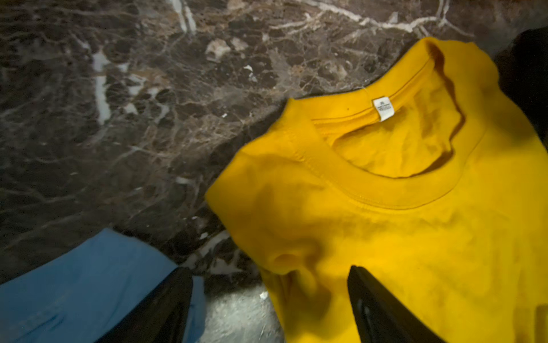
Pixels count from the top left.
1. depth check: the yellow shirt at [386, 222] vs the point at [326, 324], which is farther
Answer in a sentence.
When the yellow shirt at [386, 222] and the point at [326, 324] are compared by camera distance, the farther is the yellow shirt at [386, 222].
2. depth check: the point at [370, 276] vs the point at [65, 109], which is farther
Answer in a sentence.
When the point at [370, 276] and the point at [65, 109] are compared by camera distance, the farther is the point at [65, 109].
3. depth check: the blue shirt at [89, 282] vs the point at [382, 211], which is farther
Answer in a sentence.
When the blue shirt at [89, 282] and the point at [382, 211] are compared by camera distance, the farther is the point at [382, 211].
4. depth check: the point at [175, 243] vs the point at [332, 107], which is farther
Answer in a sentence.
When the point at [175, 243] and the point at [332, 107] are compared by camera distance, the farther is the point at [332, 107].
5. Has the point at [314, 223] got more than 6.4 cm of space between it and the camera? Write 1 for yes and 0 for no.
1
